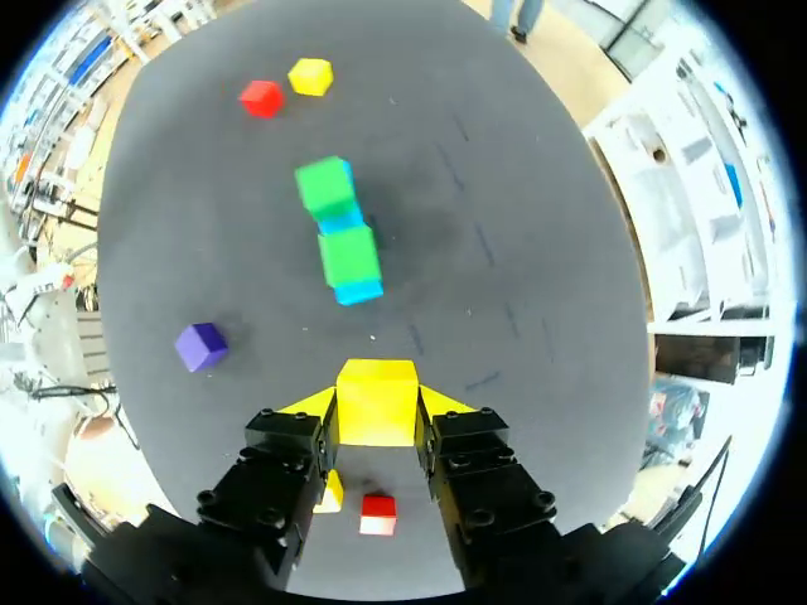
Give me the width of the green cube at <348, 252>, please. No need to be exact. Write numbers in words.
three centimetres
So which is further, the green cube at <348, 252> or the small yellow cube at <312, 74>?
the small yellow cube
